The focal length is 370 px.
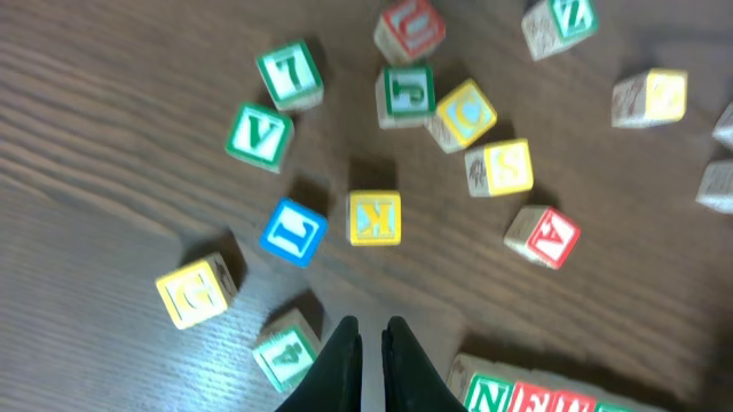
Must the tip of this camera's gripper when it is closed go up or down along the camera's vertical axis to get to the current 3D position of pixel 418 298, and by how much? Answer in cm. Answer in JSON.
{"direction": "down", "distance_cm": 2.9}

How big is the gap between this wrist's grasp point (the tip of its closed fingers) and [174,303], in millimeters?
153

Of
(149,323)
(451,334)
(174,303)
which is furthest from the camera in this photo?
(451,334)

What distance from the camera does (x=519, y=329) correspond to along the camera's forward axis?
26.8 centimetres

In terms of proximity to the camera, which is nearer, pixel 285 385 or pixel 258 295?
pixel 285 385

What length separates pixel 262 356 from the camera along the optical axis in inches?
8.34

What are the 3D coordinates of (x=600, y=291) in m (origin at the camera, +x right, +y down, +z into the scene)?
(0.173, 0.064, 0.277)

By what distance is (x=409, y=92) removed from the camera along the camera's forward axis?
0.725ft

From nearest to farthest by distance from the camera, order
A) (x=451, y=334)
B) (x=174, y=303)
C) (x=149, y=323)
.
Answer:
1. (x=174, y=303)
2. (x=149, y=323)
3. (x=451, y=334)

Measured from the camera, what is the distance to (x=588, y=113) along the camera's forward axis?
27.2 cm

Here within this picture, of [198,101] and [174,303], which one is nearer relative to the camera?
[174,303]

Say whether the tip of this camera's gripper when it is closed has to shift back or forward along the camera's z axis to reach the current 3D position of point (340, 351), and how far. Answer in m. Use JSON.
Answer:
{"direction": "back", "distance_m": 0.023}

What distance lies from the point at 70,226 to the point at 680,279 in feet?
1.413

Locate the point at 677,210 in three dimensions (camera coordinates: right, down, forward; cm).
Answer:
(23.9, 0.3, 28.5)

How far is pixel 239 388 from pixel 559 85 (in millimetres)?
304

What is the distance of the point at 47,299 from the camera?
8.69 inches

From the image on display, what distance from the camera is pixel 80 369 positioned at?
224mm

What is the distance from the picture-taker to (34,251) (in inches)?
8.63

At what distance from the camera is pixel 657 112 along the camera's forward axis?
24.6 centimetres

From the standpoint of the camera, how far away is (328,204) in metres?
0.245

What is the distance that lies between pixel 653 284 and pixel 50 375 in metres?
0.417

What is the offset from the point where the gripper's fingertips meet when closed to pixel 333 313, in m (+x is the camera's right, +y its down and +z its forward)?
(-0.023, 0.037, 0.152)

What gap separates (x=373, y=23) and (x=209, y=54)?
10.8 centimetres

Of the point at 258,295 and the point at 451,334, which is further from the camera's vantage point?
the point at 451,334

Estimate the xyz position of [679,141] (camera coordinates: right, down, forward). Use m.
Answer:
(0.239, -0.050, 0.284)

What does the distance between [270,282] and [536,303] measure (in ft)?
0.619

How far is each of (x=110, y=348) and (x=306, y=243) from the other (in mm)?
141
